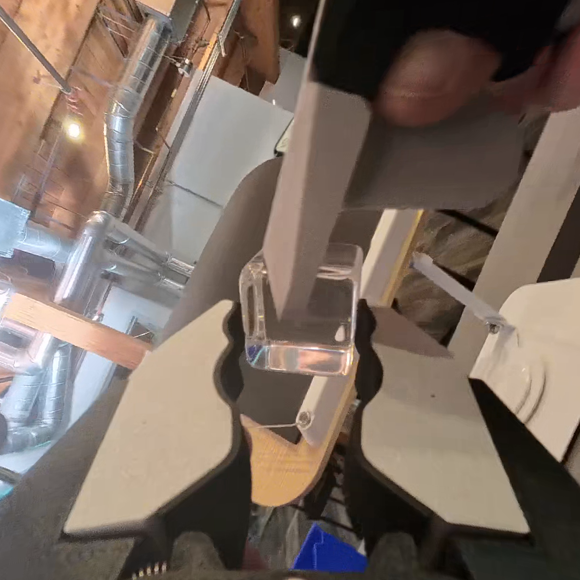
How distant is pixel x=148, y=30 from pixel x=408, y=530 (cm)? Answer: 385.3 centimeters.
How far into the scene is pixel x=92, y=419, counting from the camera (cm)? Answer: 7.9 centimeters.
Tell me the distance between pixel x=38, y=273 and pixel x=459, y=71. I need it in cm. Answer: 391.5 centimeters.
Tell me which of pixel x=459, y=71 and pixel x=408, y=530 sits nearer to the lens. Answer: Pixel x=408, y=530.
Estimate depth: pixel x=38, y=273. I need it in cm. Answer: 335.8 centimeters.
